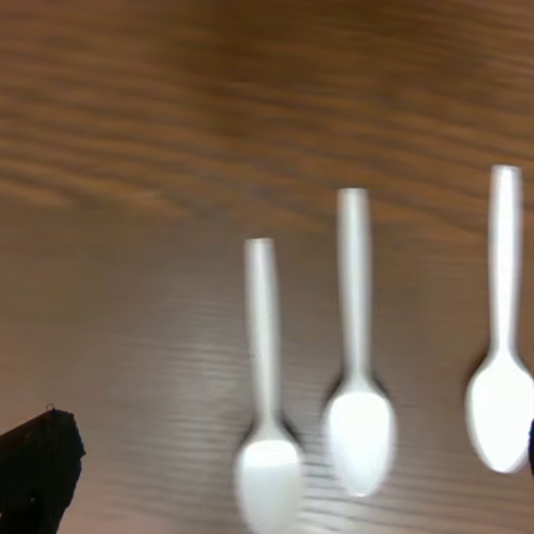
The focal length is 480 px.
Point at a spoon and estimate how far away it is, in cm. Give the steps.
Location: (502, 401)
Edges: (502, 166), (502, 472)
Span in pixels = 472 - 166 = 306 px
Real span ≈ 17.1 cm
Depth = focal length * real span / span in pixels = 480 * 17.1 / 306 = 26.8 cm
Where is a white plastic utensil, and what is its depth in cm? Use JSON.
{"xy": [269, 484], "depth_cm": 26.9}
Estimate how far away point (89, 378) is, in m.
0.266
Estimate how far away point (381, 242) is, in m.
0.262
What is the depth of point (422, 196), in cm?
25.9
